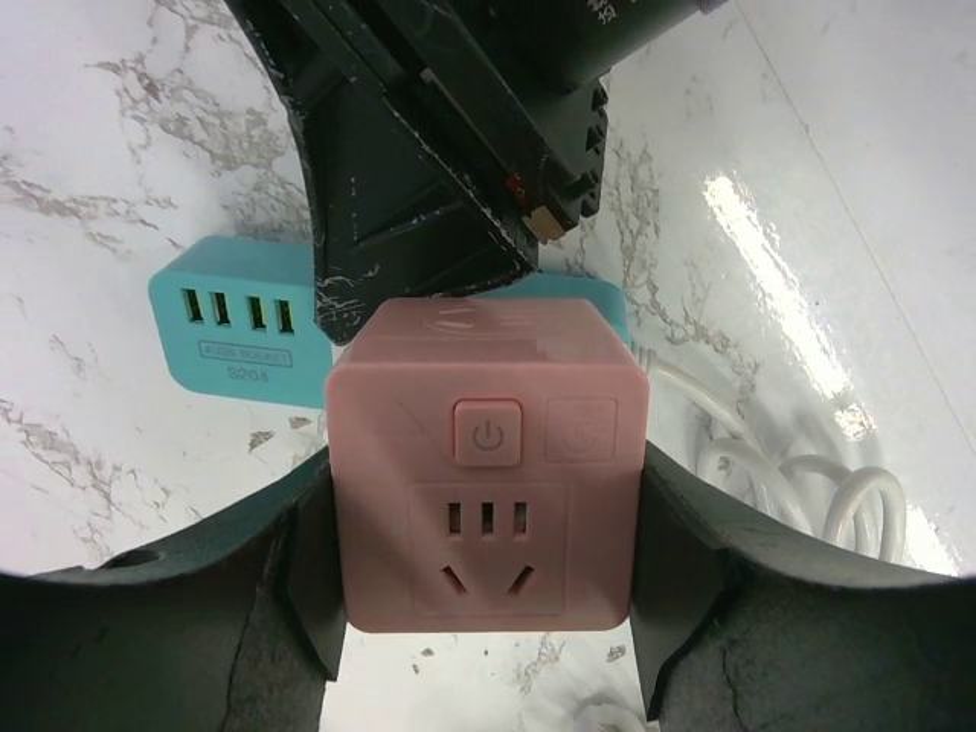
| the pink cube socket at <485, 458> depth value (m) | 0.105 |
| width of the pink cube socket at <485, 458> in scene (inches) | 2.2 |
